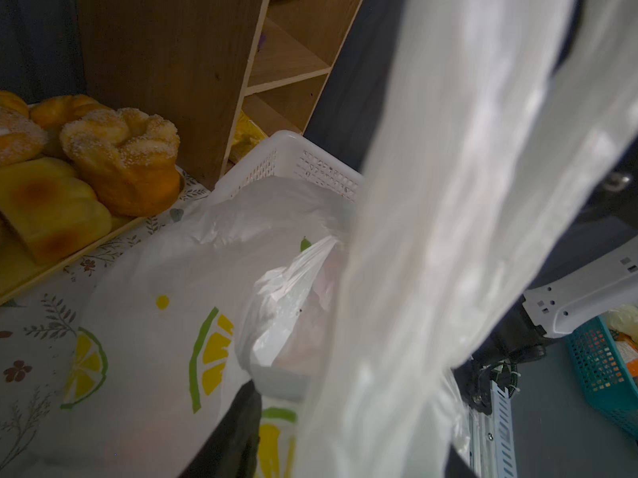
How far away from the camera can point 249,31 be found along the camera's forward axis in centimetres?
29.7

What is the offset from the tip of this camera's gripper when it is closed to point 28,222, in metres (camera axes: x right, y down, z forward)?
(-0.282, -0.066, 0.171)

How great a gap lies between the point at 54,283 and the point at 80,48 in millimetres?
338

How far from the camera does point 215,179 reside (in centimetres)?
43.3

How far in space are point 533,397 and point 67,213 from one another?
0.779 m

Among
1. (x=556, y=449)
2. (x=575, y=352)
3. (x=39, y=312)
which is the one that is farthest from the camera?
(x=575, y=352)

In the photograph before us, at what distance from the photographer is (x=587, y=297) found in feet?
1.106

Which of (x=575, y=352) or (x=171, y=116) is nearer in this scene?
(x=171, y=116)

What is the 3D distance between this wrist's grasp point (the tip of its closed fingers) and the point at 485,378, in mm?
508

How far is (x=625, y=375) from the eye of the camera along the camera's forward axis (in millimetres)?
508

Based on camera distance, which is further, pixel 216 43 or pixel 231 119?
pixel 231 119

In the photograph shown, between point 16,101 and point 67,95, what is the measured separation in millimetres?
89

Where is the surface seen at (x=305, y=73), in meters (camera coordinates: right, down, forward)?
(-0.023, -0.277, 0.482)

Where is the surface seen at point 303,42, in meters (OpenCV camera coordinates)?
(-0.032, -0.387, 0.567)

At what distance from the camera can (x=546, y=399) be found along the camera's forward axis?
520 millimetres

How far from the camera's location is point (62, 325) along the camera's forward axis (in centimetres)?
27.3

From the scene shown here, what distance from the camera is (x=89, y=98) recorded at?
1.279 feet

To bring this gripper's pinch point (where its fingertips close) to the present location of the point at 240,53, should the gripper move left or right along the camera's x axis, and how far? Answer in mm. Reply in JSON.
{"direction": "left", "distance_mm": 92}

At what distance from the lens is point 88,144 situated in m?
0.295

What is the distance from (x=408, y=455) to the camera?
77mm

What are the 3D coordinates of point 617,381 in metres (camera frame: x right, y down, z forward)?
(0.595, 0.265, 0.519)

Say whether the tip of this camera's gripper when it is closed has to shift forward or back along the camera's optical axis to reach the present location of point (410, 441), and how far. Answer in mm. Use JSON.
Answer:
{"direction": "back", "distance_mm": 20}

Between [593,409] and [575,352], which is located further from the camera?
[575,352]

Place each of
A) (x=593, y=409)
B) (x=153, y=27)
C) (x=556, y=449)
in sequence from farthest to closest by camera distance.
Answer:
1. (x=593, y=409)
2. (x=556, y=449)
3. (x=153, y=27)

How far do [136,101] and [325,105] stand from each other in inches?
16.17

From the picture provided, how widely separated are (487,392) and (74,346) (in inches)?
22.72

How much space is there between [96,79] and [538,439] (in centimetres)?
91.7
